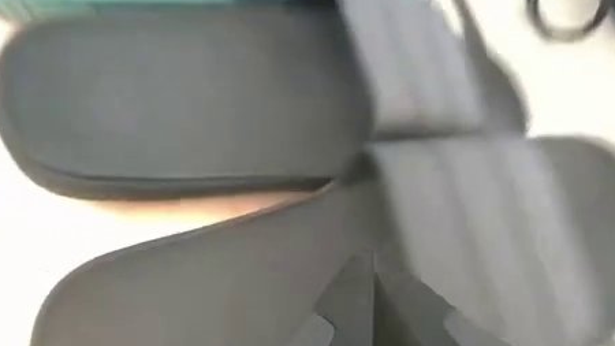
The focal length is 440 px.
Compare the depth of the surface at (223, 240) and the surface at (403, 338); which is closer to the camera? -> surface at (403, 338)
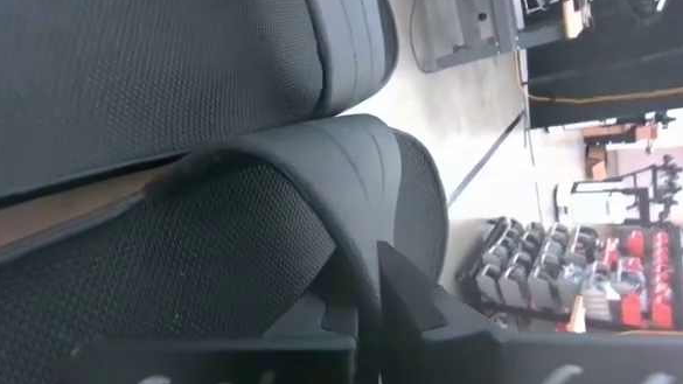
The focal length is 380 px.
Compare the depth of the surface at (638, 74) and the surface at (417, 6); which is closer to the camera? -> surface at (417, 6)
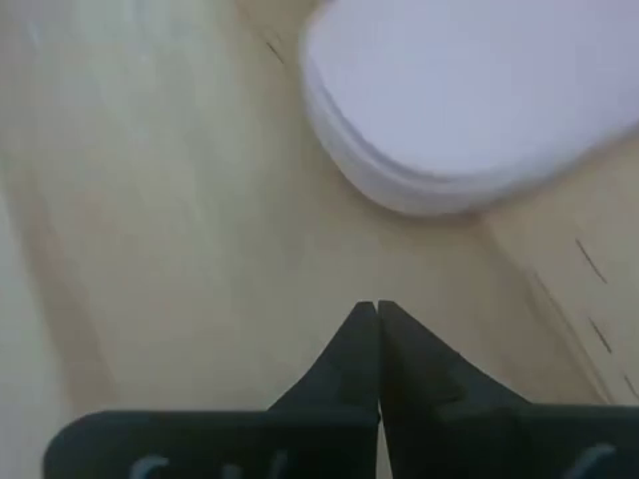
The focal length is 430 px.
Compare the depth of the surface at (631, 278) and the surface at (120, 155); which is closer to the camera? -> surface at (631, 278)
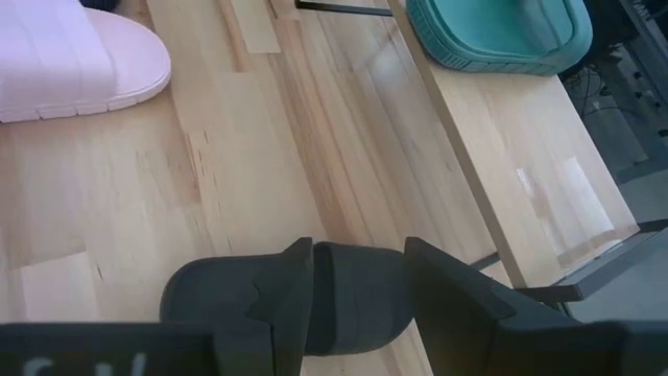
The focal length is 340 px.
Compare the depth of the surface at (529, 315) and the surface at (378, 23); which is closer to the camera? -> surface at (529, 315)
